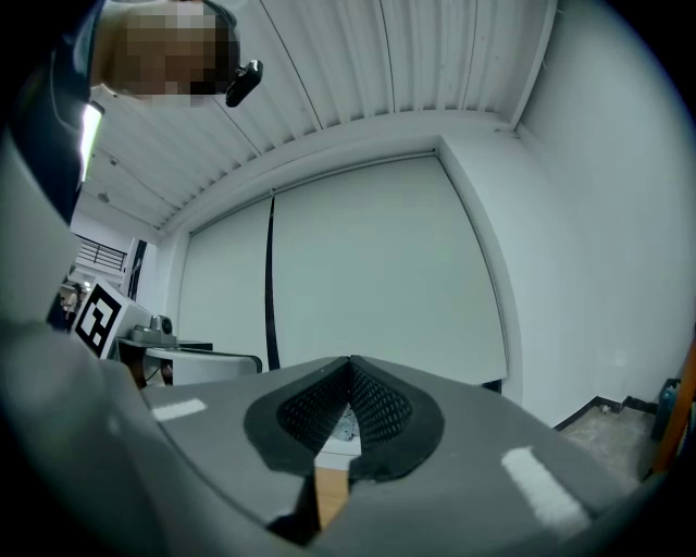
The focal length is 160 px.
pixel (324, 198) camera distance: 1.39 m.
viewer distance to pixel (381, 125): 1.17 m.
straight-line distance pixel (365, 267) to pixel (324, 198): 0.75 m.
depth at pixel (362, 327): 1.07 m.
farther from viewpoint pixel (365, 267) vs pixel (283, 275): Pixel (283, 275).
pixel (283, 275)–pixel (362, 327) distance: 0.78 m.
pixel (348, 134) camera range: 1.22 m.
